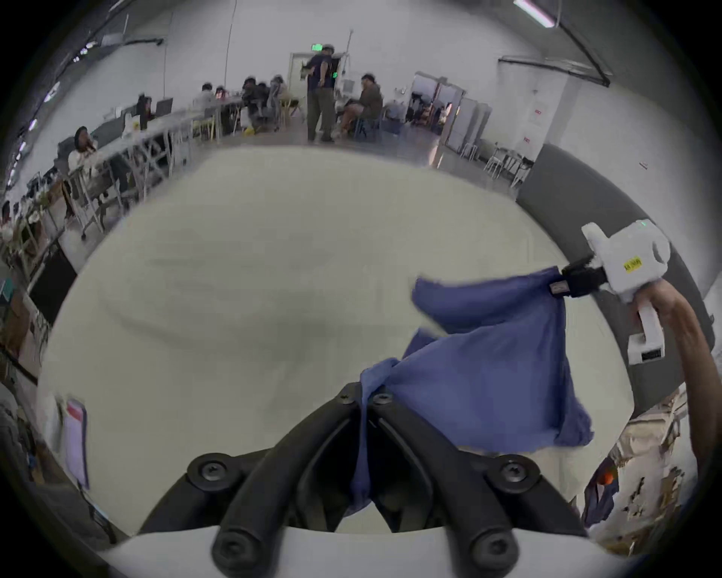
Question: Calculate the distance from the spot at pixel (448, 233) to the spot at pixel (391, 111). [mm] Digits only.
Answer: 6128

Question: Calculate the distance from the spot at pixel (208, 449) to the spot at pixel (369, 147). [mm] Digits only.
Answer: 4232

Question: Calculate the distance from the spot at pixel (299, 379) to the spot at pixel (193, 419). [mm] Digits only.
Answer: 172

Question: Between the spot at pixel (299, 379) and the spot at pixel (369, 147), which is nearer the lens?
Answer: spot at pixel (299, 379)

Question: Guess how far the spot at pixel (391, 111) is from the lens. [mm] Digits only.
Answer: 4499

Question: Which has the lower depth value, the spot at pixel (208, 449) or the spot at pixel (448, 233)?
Answer: spot at pixel (208, 449)

Question: Tell me if the spot at pixel (295, 148) is beyond 1300 millimetres from the camera. Answer yes or no.
Answer: No.

